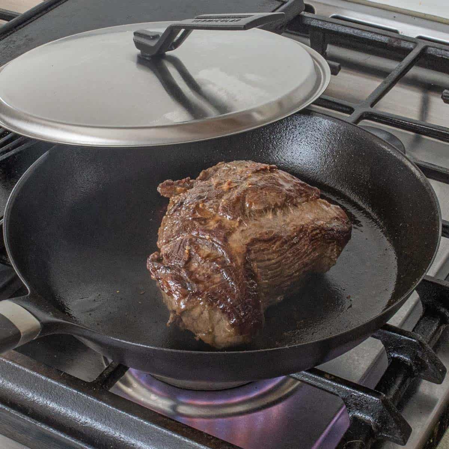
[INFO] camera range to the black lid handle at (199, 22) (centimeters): 53
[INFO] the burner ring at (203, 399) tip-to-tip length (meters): 0.11
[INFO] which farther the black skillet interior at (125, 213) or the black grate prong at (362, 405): black skillet interior
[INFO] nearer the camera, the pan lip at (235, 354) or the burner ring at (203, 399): pan lip
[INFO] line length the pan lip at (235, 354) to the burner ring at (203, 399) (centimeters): 8
